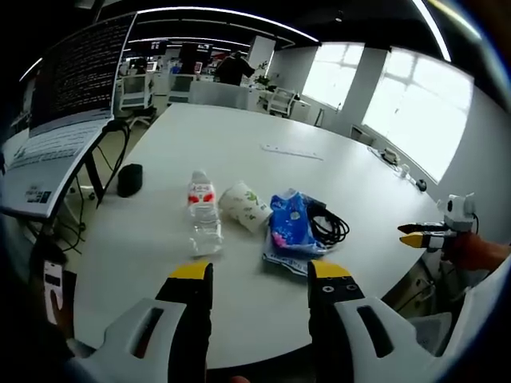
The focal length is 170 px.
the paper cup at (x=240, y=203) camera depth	0.273 m
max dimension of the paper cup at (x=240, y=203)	0.085 m
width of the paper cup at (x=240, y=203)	0.054 m
